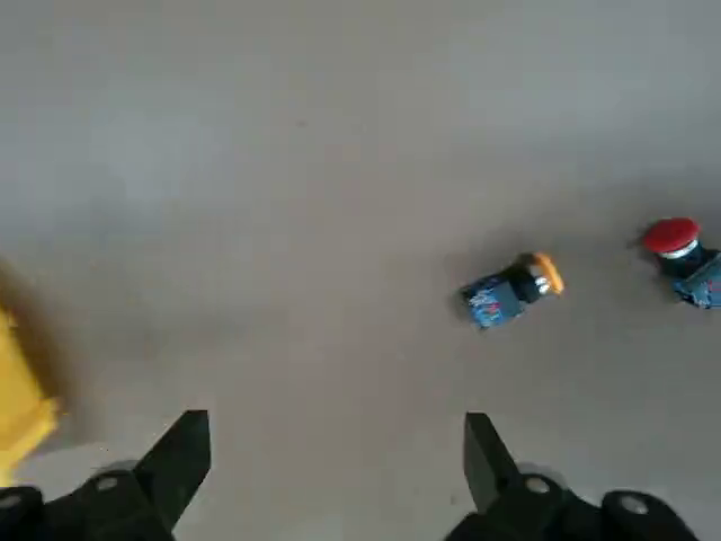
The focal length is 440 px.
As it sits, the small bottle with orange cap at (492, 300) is 29 mm tall.
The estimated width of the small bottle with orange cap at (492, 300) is 37 mm.
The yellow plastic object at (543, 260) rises 30 mm from the table.
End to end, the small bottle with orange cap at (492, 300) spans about 77 mm.
